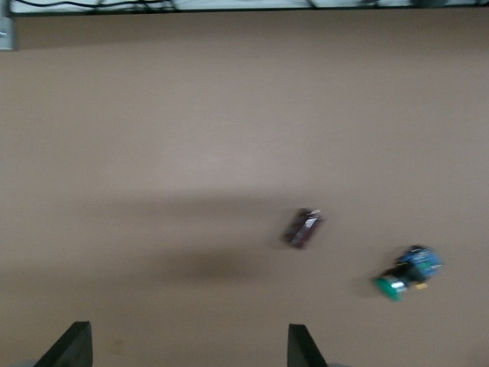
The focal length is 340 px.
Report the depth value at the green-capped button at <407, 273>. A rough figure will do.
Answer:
Its depth is about 44 cm.
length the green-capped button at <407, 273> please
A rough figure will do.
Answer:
Probably 8 cm.
